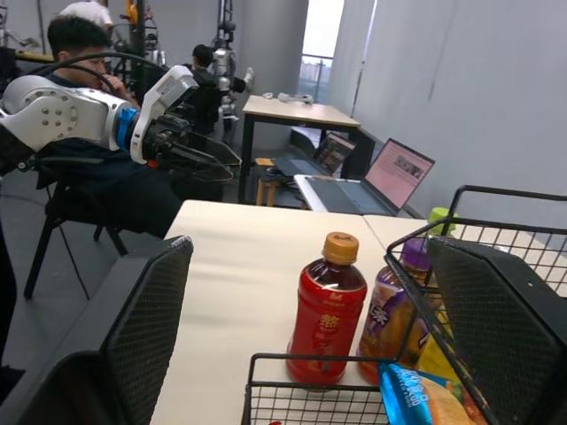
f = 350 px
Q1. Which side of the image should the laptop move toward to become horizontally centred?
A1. left

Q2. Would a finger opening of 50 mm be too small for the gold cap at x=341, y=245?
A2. no

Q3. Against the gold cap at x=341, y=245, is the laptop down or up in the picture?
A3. up

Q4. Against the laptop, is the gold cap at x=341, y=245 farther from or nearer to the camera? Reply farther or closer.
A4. closer

